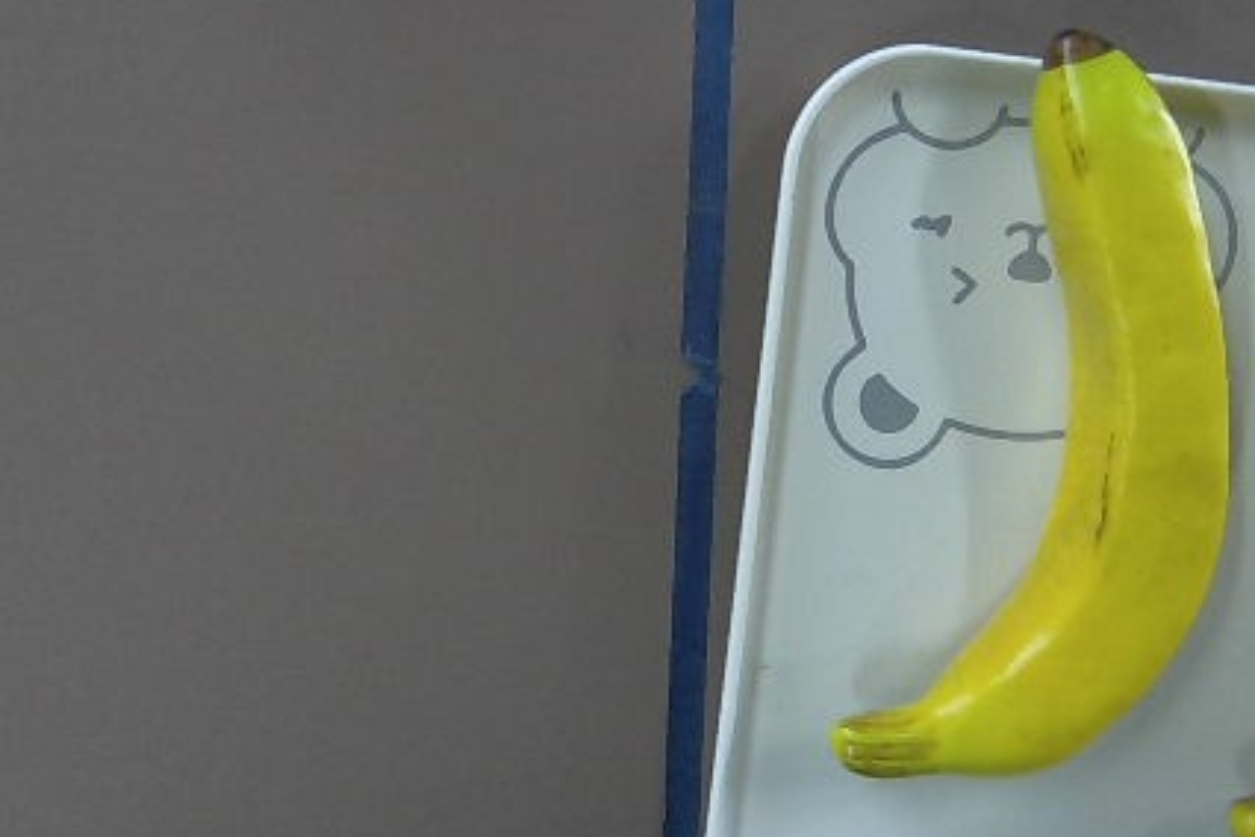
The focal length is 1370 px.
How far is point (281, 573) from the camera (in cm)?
35.2
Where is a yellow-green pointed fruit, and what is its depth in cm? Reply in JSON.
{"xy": [1094, 623], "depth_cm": 34.0}
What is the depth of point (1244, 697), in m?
0.38
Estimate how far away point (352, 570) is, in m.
0.35
